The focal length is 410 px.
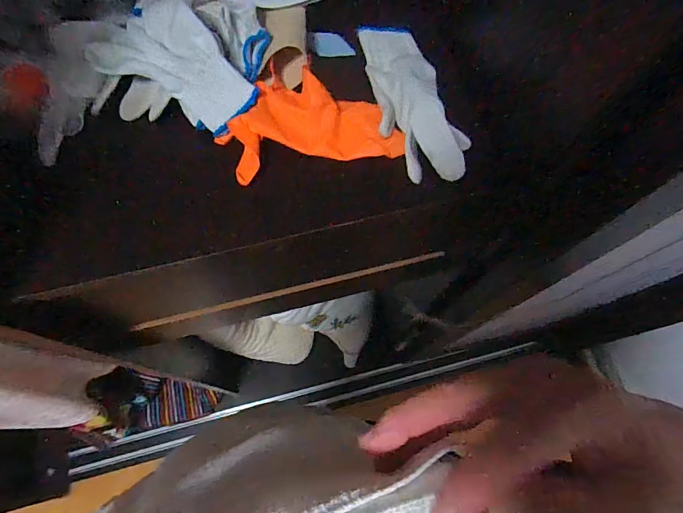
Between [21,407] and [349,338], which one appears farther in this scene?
[349,338]

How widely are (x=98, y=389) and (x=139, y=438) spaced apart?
6.81 inches

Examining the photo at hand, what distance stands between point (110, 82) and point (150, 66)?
0.046 meters

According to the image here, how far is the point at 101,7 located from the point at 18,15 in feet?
0.216

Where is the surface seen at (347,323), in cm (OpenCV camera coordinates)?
(1.5, 17.6, 106.7)

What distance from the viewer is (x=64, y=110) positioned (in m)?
0.401

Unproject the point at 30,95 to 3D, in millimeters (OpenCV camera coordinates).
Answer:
(-291, -151, 379)

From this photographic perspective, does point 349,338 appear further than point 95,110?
Yes

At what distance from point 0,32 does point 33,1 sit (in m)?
0.039

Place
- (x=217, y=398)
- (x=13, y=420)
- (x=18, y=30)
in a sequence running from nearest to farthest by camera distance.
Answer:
(x=18, y=30) < (x=13, y=420) < (x=217, y=398)

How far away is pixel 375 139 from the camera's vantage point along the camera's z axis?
15.49 inches

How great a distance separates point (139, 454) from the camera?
999mm

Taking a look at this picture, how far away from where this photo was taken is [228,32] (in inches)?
15.66

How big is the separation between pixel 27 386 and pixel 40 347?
0.170 feet

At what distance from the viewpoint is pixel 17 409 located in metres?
0.487

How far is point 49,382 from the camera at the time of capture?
20.56 inches

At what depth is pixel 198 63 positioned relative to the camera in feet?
1.221

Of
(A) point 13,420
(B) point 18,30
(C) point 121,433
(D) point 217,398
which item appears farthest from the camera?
(D) point 217,398

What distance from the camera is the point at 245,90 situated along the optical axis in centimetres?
37.5

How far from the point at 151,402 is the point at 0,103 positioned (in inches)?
32.13

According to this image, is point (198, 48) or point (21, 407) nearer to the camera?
point (198, 48)

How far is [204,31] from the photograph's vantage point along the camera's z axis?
363 millimetres

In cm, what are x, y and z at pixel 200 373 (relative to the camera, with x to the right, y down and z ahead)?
(-36.4, 30.4, 104.8)
